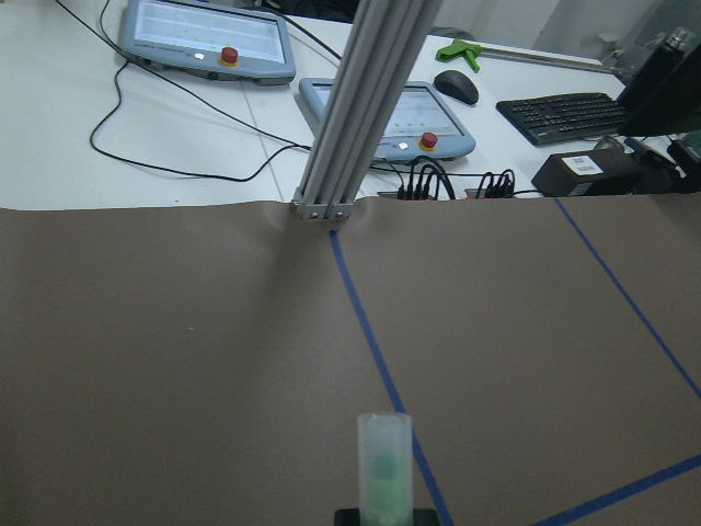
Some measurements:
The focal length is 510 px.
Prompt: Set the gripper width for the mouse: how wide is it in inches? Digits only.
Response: 2.4

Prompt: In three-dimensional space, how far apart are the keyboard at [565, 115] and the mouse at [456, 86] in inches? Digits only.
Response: 11.7

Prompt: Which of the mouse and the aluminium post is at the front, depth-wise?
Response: aluminium post

